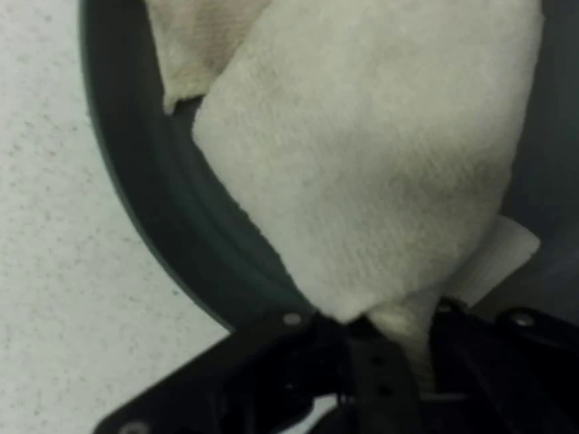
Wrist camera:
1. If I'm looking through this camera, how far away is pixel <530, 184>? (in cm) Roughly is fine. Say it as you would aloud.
Nineteen centimetres
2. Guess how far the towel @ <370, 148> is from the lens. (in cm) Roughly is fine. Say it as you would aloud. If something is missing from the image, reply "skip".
Thirteen centimetres
